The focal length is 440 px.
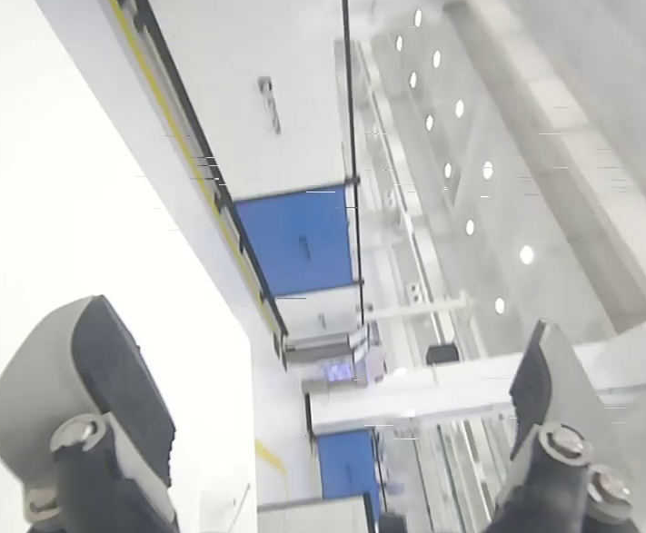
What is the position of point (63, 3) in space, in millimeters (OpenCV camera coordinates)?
(-927, -935, 1548)

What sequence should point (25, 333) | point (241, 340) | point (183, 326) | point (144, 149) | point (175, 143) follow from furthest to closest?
point (175, 143), point (144, 149), point (241, 340), point (183, 326), point (25, 333)

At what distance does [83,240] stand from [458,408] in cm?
429.1

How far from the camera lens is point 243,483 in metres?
0.730

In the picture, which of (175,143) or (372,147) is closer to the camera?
(175,143)

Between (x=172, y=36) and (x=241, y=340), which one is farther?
(x=172, y=36)

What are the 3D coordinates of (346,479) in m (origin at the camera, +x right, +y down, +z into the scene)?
(0.256, 2.305, 4.213)

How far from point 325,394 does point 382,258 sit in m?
3.025

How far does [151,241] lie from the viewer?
52.7 cm

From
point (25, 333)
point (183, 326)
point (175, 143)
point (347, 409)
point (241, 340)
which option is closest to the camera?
point (25, 333)

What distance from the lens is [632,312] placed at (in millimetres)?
4001

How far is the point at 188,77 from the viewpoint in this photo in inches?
86.55

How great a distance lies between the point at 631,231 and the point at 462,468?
3612mm

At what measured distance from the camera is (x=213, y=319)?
729 mm

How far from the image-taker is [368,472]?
421.8 cm

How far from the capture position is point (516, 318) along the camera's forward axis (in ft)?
18.100

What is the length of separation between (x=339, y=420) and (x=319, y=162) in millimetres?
2768

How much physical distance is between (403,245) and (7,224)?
681.9 cm

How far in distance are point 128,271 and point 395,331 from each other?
586.0 cm

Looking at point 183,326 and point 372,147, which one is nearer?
point 183,326

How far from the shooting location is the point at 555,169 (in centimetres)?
467.3

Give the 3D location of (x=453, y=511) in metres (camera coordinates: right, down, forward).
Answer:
(1.737, 3.257, 5.133)

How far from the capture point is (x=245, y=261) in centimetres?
328.3
